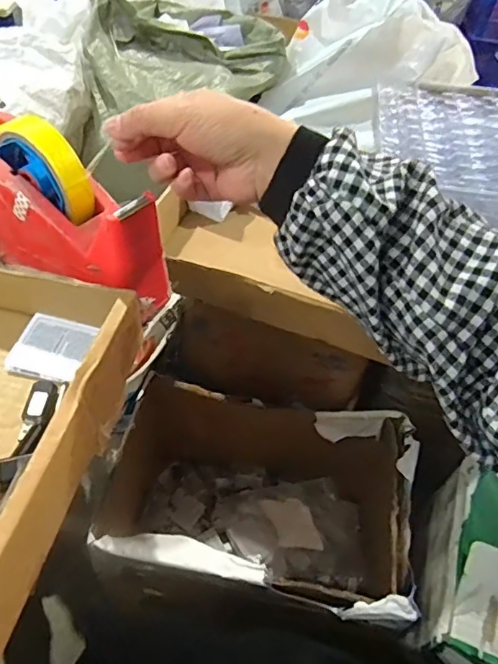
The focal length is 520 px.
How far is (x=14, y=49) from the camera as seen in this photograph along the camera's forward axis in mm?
1072

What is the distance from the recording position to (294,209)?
1.010ft

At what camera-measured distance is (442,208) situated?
29.3cm

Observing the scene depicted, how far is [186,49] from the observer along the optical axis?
1208 millimetres

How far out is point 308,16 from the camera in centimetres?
124.2

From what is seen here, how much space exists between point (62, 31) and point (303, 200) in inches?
53.19

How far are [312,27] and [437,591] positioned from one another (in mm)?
1200

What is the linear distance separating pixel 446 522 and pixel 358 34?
104.4cm

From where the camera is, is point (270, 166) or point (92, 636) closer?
point (270, 166)

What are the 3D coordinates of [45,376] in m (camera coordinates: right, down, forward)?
(-0.149, 0.032, 0.376)

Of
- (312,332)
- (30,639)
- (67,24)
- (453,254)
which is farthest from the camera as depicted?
(67,24)

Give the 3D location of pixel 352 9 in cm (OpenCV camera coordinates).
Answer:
(23.2, -72.6, 115.9)

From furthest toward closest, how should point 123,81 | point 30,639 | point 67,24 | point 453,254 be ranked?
1. point 67,24
2. point 123,81
3. point 30,639
4. point 453,254

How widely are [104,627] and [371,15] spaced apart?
50.02 inches

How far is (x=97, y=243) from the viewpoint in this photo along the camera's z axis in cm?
36.5

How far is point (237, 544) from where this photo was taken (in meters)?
0.92

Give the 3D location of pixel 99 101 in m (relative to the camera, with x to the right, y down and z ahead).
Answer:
(-0.349, -0.539, 1.188)

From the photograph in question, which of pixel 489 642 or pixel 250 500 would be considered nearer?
pixel 489 642

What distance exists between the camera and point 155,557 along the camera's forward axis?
661mm

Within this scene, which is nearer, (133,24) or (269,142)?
(269,142)

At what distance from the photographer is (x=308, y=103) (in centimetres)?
126.6

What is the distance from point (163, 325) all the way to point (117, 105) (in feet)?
2.02

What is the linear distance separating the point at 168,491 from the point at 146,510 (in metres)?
0.05
